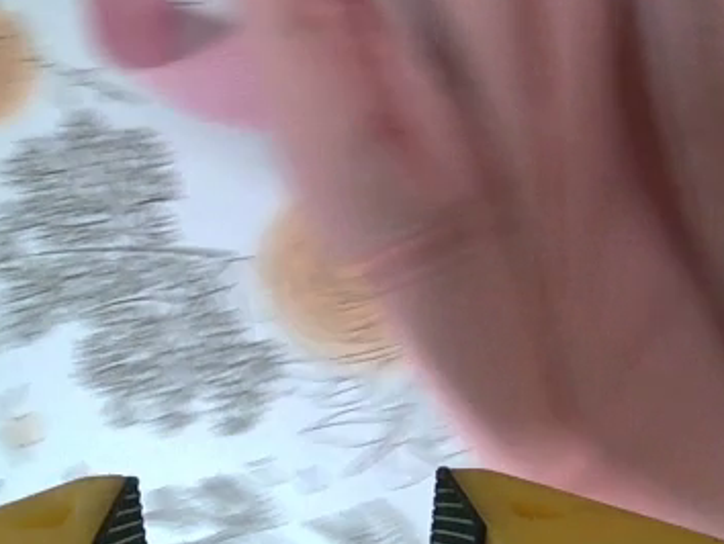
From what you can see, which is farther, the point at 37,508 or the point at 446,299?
the point at 446,299

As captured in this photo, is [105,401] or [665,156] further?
[105,401]

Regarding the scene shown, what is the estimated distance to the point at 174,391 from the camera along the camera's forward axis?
182mm

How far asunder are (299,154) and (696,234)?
81mm

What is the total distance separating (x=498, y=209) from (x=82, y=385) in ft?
0.340

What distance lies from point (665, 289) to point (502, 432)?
0.141 feet

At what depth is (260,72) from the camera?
6.80 inches

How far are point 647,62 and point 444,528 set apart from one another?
109 millimetres

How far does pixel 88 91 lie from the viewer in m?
0.181

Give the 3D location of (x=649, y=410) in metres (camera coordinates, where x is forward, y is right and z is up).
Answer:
(0.165, 0.056, -0.027)

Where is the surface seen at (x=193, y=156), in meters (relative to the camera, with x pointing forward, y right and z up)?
(0.177, -0.038, 0.026)

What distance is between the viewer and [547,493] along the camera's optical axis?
8.6cm

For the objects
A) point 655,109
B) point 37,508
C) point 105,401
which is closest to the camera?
point 37,508

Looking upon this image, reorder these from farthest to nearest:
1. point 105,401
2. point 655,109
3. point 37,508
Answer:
point 105,401 → point 655,109 → point 37,508

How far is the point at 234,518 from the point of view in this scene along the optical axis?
182 mm

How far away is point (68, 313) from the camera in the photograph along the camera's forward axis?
18.6 centimetres

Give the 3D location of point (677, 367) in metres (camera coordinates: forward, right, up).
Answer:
(0.165, 0.061, -0.018)

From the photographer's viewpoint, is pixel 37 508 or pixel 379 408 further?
pixel 379 408

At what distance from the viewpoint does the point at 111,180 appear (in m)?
0.181

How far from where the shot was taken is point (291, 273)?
0.175 m

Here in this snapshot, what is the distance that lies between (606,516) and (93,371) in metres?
0.136

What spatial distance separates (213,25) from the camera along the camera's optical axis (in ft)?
0.570

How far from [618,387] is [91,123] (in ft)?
0.422
